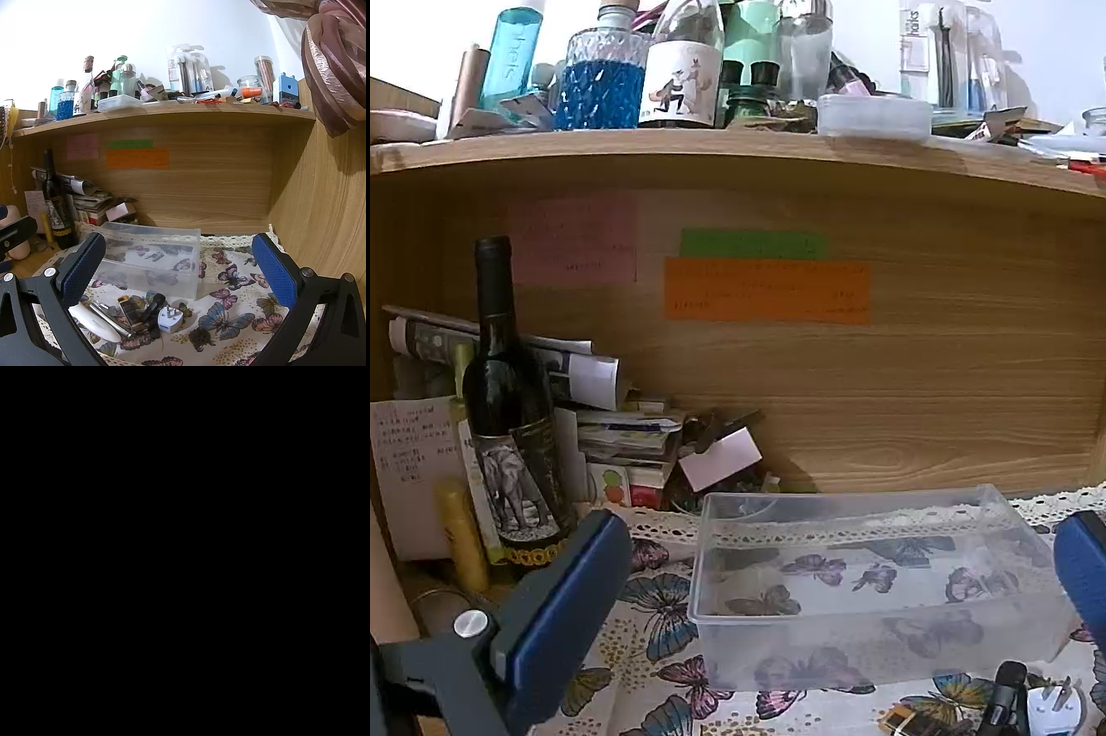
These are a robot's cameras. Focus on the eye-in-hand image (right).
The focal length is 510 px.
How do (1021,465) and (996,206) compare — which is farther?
(1021,465)

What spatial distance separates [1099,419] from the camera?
52.6cm

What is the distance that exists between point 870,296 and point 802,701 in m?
0.382

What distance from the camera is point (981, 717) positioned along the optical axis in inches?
9.73

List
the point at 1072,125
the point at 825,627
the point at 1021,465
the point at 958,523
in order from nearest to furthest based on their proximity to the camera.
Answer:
the point at 825,627 → the point at 1072,125 → the point at 958,523 → the point at 1021,465

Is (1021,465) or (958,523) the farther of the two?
(1021,465)

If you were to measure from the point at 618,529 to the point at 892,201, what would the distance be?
462 millimetres

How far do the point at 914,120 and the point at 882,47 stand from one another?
0.297 meters

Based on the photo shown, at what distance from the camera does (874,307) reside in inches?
19.99

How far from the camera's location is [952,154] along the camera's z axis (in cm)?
26.4

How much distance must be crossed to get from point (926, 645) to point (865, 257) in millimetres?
365

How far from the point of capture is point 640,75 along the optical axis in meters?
0.299

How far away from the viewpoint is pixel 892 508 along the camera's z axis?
43.0cm

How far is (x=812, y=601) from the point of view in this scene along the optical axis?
1.265 feet

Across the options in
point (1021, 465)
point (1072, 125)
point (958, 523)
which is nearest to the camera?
point (1072, 125)

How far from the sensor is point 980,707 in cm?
25.3

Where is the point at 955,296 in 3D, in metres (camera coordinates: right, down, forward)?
(0.229, -0.078, 0.502)

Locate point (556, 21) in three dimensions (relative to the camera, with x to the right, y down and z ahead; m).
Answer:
(-0.222, -0.372, 0.442)

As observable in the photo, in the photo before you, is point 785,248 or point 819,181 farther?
point 785,248

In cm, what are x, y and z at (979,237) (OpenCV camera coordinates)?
(25.1, -14.1, 48.4)

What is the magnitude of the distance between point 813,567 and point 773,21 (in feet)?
1.578

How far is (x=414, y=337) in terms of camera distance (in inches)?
14.83

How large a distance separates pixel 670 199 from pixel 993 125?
1.046 feet
